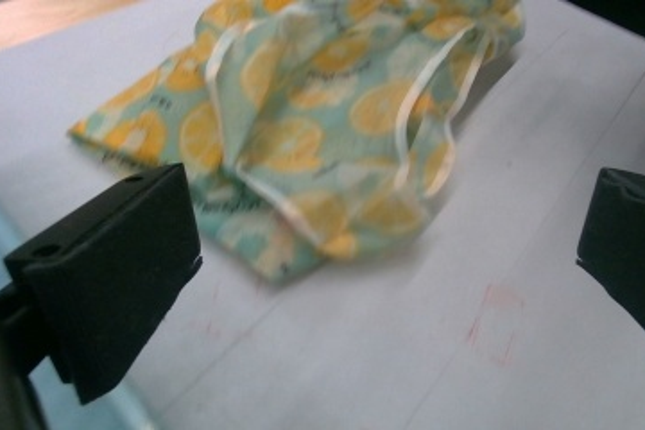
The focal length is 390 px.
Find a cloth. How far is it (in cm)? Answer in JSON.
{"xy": [300, 108], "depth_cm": 27.7}
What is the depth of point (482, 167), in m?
0.297
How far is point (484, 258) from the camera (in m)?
0.252
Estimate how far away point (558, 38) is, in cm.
41.6
